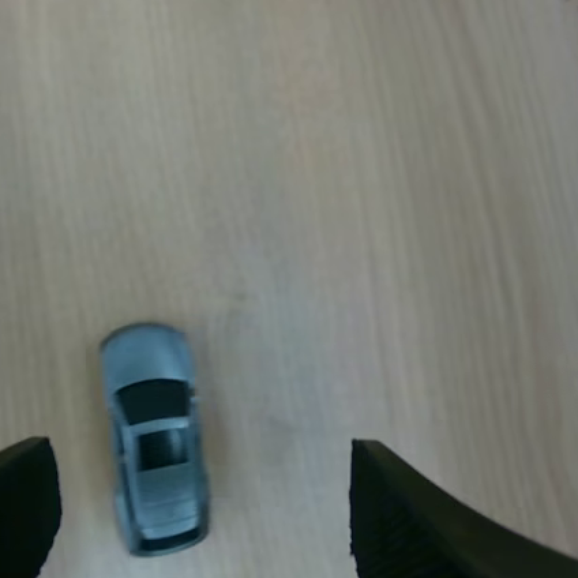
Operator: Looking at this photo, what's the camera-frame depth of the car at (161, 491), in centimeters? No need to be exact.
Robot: 15
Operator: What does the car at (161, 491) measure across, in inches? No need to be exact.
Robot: 1
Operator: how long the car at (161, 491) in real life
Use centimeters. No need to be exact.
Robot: 7
